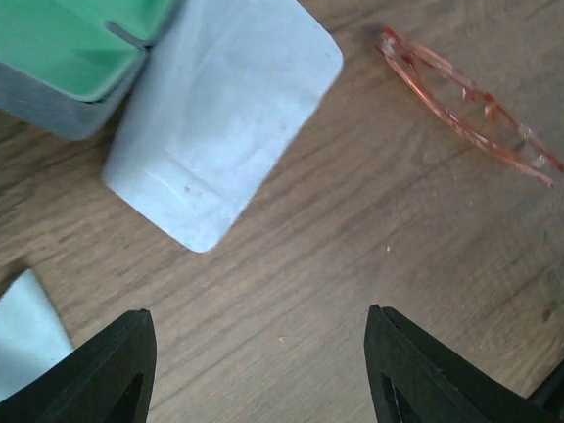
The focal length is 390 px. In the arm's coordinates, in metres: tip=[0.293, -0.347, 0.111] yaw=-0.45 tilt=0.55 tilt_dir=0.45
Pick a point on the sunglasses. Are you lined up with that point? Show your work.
Sunglasses: pixel (470, 110)
Spot straight below the gripper: (187, 259)
Offset right in the image ≈ 0.190 m
Offset up in the image ≈ 0.085 m
Image right, in the arm's axes = (cos(yaw), sin(yaw)) = (cos(-0.45), sin(-0.45)) = (0.900, -0.435)
Image up, in the arm's axes = (-sin(yaw), cos(yaw)) = (0.435, 0.900)
Move = offset right × image right + offset up × image up = 0.190 × (0.900, -0.435) + 0.085 × (0.435, 0.900) = (0.208, -0.006) m
Goal = tip + move = (0.293, -0.347) + (0.208, -0.006) = (0.501, -0.353) m
Distance to move = √(0.208² + (-0.006)²) = 0.208 m
Lined up (within 0.02 m)? 0.208 ≥ 0.02, so no
